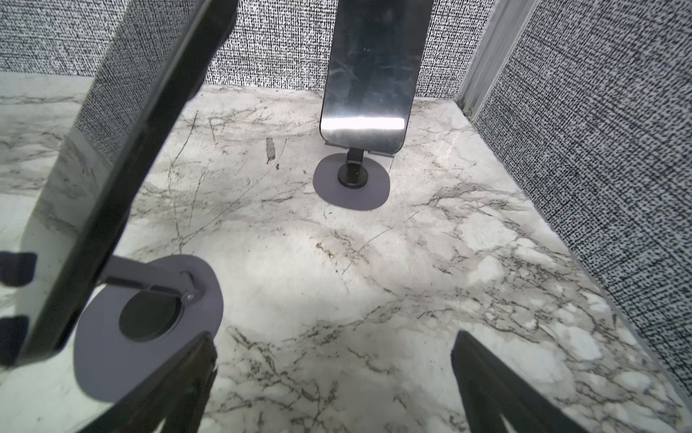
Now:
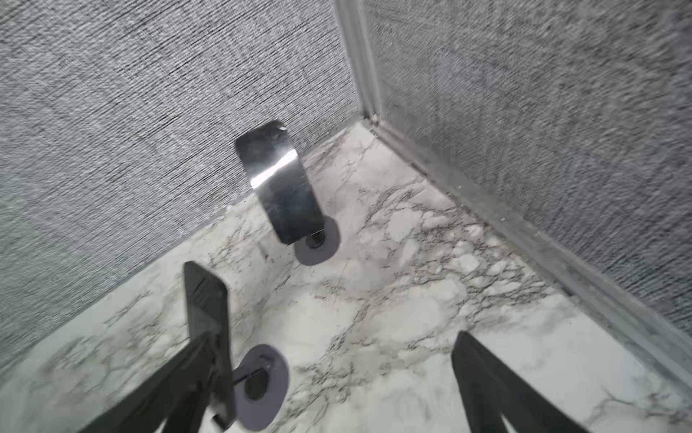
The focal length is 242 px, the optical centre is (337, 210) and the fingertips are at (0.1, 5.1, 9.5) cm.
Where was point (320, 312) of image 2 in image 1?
[317, 271]
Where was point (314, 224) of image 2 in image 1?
[379, 139]
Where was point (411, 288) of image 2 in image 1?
[478, 325]
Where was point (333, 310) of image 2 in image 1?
[338, 281]
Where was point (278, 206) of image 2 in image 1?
[353, 76]
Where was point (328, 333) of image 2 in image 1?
[315, 309]
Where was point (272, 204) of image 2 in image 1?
[347, 66]
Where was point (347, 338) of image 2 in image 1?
[344, 336]
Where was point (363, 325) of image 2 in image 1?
[380, 332]
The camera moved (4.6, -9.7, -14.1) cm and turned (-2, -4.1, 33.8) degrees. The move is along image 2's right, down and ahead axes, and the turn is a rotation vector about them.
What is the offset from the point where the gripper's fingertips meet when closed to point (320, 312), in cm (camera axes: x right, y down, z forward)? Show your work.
Match in image 1: (317, 271)
Lens distortion: small, but non-square pixels can throw off triangulation
Estimated depth: about 33.8 cm
Right of the camera: about -2.3 cm
Down from the camera: about 13.3 cm
From the fingertips = (right, down, depth) - fingertips = (-2.3, 13.3, 33.8) - (0.1, 5.1, 9.5) = (-2.4, 8.2, 24.3) cm
If I closed now, would that point be between the fingertips? no
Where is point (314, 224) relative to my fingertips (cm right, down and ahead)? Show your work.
Match in image 1: (379, 139)
Lens distortion: small
Without the rotation = (379, 139) rotated by (2, 4.1, -33.8) degrees = (346, 113)
Shift in y = 113 - 224 = -111 px
Pixels from centre = 113 - 210 = -97 px
Depth = (focal length * move down - pixels from centre * move ahead) / shift = (242 * (-9.7) - (-97) * (-14.1)) / (-111) = (-2347.4 - 1367.7) / (-111) = -3715.1 / (-111) = 33.5 cm
Right of the camera = (x - centre x) * depth / focal length = (314 - 337) * 33.5 / 242 = -3.2 cm
Down from the camera = (y - centre y) * depth / focal length = (224 - 210) * 33.5 / 242 = 1.9 cm
From the fingertips = (right, down, depth) - fingertips = (-3.2, 1.9, 33.5) - (0.1, 5.1, 9.5) = (-3.3, -3.2, 24.0) cm
If I closed now, would that point be between the fingertips? no
